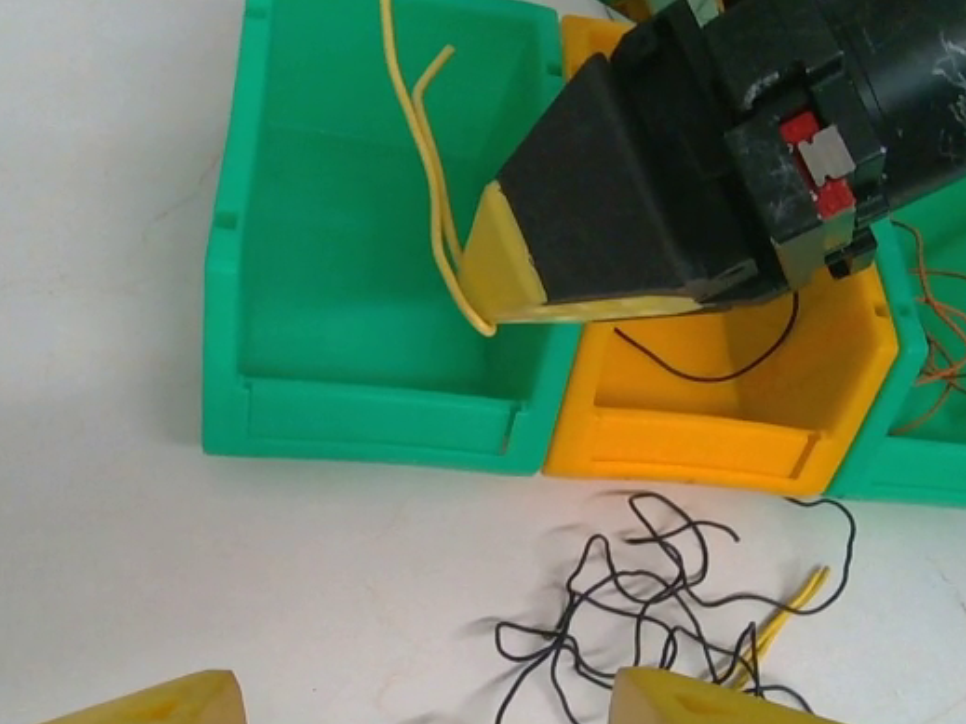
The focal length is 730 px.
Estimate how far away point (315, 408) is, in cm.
24.4
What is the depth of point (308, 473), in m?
0.279
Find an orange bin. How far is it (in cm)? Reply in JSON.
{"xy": [775, 427], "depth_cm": 27.8}
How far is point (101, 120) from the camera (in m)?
0.315
